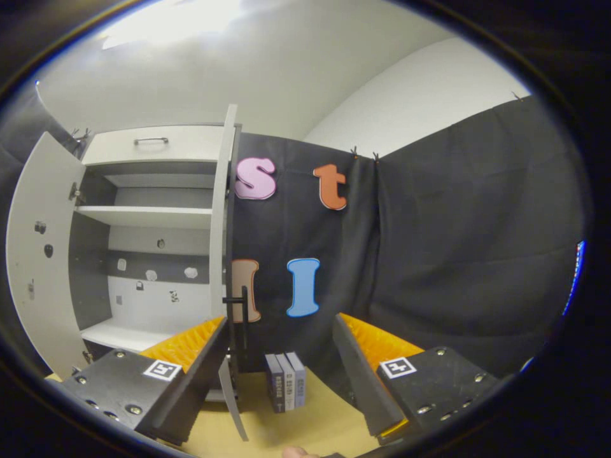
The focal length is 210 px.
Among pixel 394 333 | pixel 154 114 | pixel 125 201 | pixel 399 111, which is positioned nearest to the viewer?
pixel 125 201

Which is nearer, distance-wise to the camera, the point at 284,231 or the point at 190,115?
the point at 284,231

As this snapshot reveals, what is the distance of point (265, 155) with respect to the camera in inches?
34.94

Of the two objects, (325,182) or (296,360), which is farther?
(325,182)

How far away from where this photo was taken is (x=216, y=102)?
1452 millimetres

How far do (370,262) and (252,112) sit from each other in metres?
1.94

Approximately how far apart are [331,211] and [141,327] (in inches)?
40.02

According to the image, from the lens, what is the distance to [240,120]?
1.82 m

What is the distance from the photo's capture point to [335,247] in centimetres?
90.6

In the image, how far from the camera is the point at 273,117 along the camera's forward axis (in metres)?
1.85

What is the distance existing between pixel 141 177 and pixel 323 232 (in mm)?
774

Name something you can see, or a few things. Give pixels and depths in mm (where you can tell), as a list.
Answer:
- drawer [151,143]: 404 mm
- desk [317,426]

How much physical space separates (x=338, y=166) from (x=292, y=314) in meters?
0.85

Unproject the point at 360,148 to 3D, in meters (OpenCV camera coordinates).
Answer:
(0.426, -0.676, 1.362)

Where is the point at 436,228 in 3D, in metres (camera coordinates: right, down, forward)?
(0.542, -0.008, 0.706)

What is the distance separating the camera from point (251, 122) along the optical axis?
188.5 centimetres

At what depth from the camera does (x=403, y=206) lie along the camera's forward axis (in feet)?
2.88

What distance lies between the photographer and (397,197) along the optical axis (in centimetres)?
92.1
